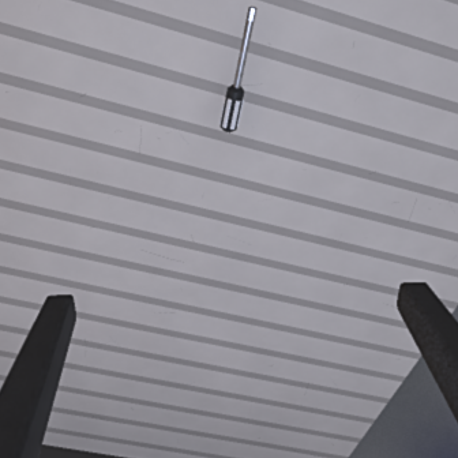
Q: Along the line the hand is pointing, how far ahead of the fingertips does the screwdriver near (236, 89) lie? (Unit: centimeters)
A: 29.3 centimeters
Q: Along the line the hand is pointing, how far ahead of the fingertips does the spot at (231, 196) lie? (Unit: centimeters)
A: 31.1 centimeters
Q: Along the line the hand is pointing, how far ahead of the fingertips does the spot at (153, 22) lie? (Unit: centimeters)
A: 30.5 centimeters
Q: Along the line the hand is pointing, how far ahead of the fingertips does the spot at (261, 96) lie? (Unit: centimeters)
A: 30.7 centimeters
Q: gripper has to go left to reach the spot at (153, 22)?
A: yes
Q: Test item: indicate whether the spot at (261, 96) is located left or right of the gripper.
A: right
